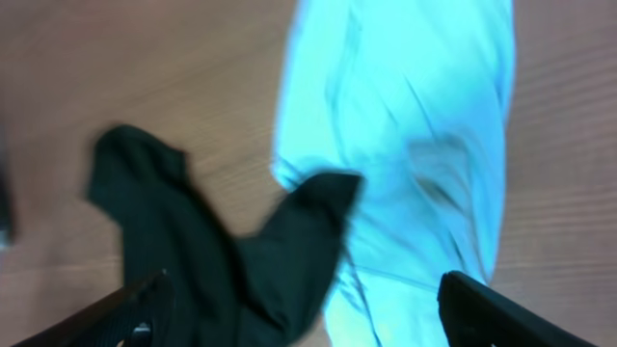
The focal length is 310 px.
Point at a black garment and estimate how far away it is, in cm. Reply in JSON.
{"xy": [252, 282], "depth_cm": 36.5}
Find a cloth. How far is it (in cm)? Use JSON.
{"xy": [399, 71], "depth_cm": 29.4}
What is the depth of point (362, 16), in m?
0.30
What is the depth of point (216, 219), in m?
0.39
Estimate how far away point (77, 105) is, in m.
0.43
